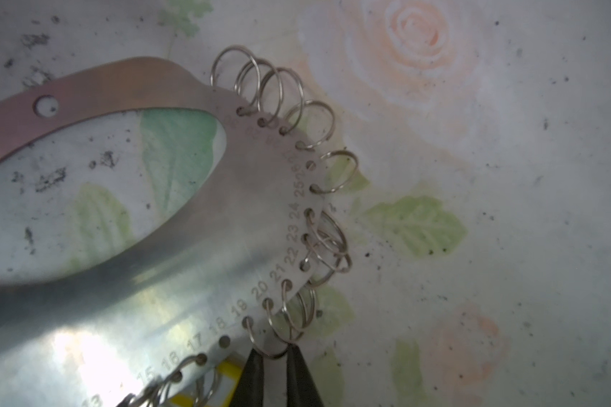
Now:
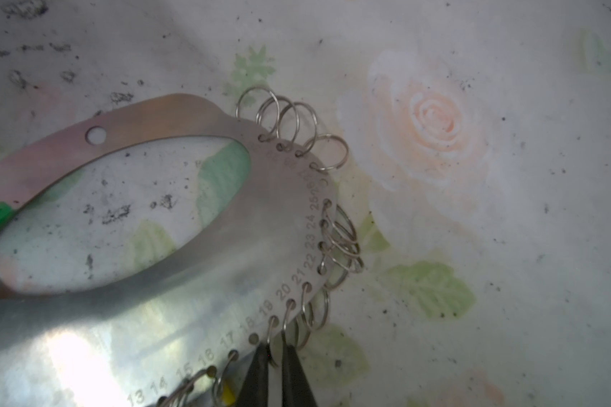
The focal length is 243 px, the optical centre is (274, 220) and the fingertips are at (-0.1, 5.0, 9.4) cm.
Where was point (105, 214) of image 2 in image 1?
[37, 181]
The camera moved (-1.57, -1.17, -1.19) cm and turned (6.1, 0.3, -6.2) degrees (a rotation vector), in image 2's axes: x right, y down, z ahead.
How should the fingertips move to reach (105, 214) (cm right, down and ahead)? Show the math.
In image 1: (37, 181)
Lens distortion: small
Without the rotation = (37, 181) rotated by (-6.1, -0.3, 6.2) degrees = (43, 182)
Parallax in x = 43 − 105 = -62 px
Pixels from centre = 43 − 274 = -231 px
Depth = (focal length × move right − pixels from centre × move ahead) / parallax = (243 × (-1.57) − (-231) × (-1.19)) / (-62) = (-381.51 − 274.89) / (-62) = -656.4 / (-62) = 10.6 cm
Right of the camera = (x − centre x) × depth / focal length = (105 − 274) × 10.6 / 243 = -7.4 cm
Down from the camera = (y − centre y) × depth / focal length = (214 − 220) × 10.6 / 243 = -0.3 cm
From the fingertips = (right, down, depth) − fingertips = (-7.4, -0.3, 10.6) − (-0.1, 5.0, 9.4) = (-7.3, -5.3, 1.2) cm
Is that point where the fingertips would close? no
